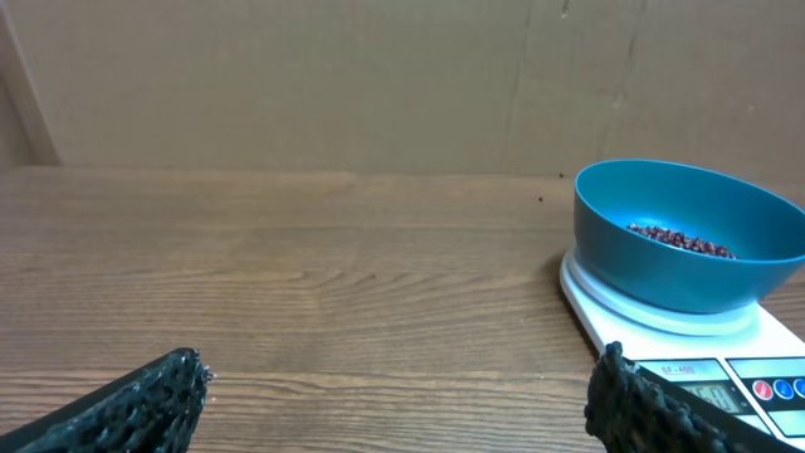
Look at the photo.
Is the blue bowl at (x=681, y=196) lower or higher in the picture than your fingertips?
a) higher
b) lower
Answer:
a
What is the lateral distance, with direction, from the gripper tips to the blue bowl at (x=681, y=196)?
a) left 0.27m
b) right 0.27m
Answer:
b
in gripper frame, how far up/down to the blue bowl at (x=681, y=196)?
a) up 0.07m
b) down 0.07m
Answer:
b
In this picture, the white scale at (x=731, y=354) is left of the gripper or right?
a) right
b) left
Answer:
a
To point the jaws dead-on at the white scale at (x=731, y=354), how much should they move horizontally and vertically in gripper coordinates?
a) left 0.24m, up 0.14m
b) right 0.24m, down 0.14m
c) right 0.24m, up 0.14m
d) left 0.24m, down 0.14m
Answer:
b
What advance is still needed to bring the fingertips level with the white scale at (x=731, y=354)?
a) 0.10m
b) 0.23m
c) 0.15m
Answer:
c
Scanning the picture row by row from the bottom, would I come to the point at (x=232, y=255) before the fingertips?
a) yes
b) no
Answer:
b
